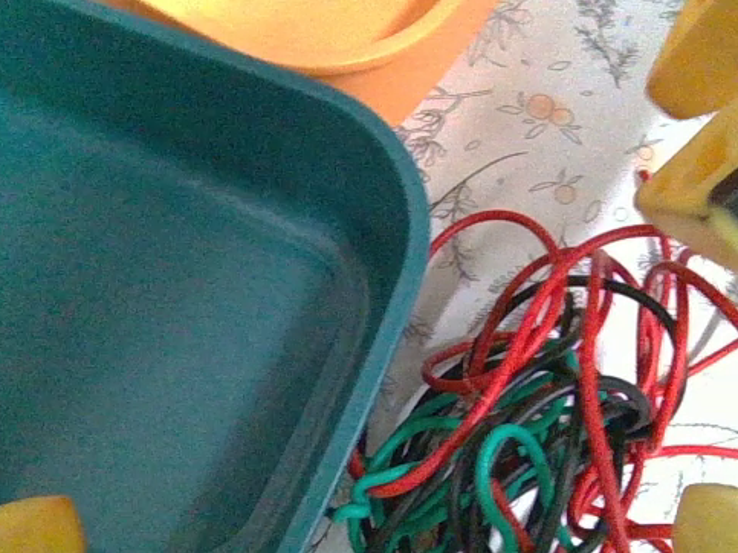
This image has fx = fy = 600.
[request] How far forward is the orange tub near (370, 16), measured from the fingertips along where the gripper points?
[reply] around 221 mm
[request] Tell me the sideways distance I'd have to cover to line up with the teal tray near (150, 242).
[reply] left 82 mm
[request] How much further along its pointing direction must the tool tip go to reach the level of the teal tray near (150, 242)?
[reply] around 140 mm
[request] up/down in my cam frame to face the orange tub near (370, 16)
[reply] up
